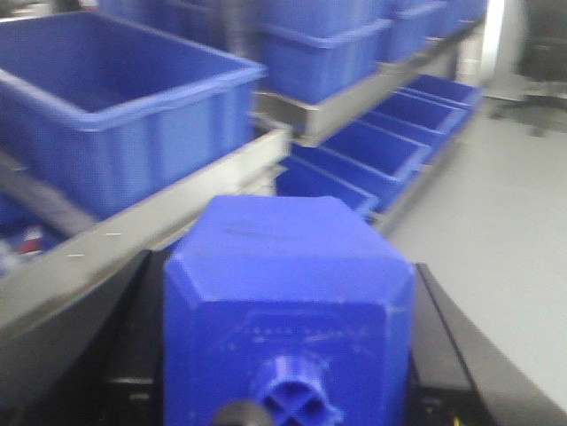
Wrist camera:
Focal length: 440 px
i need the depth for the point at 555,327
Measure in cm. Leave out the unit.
154.0
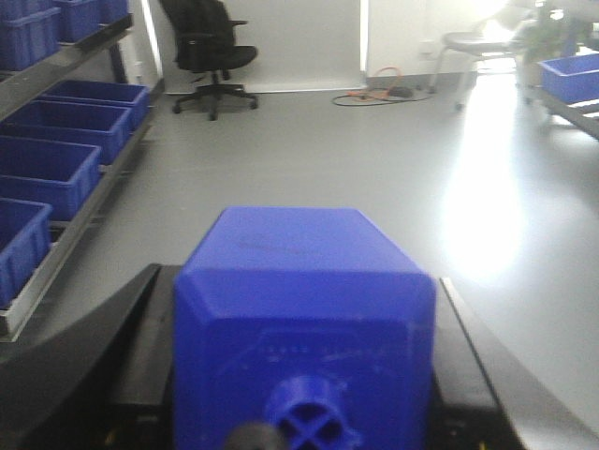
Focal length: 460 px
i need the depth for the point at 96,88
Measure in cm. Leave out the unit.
270.5
